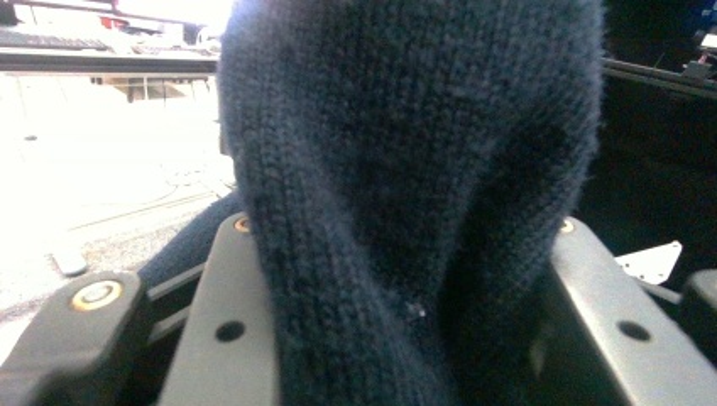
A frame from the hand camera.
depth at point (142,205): 1778 mm
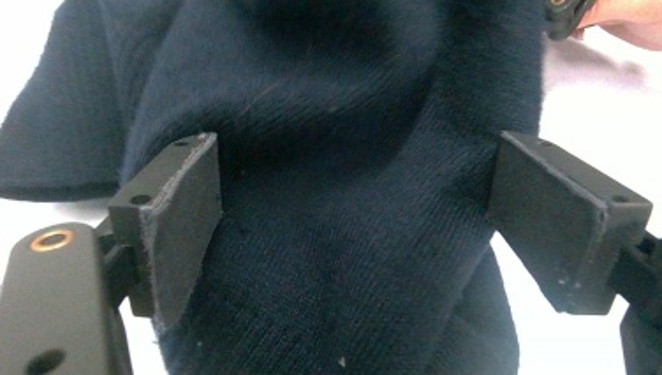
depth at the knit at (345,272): 100 mm
